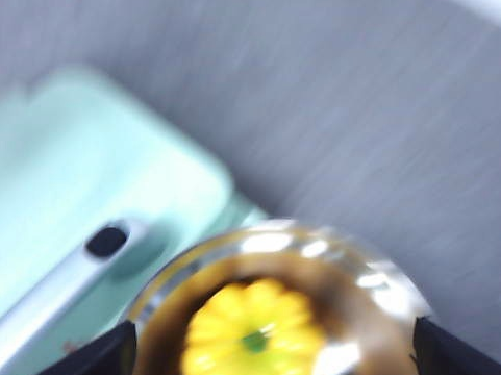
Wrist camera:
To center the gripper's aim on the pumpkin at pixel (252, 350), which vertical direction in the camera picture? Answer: down
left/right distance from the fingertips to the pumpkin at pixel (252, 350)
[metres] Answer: left 0.012
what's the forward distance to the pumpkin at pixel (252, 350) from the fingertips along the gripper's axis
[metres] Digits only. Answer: 0.105
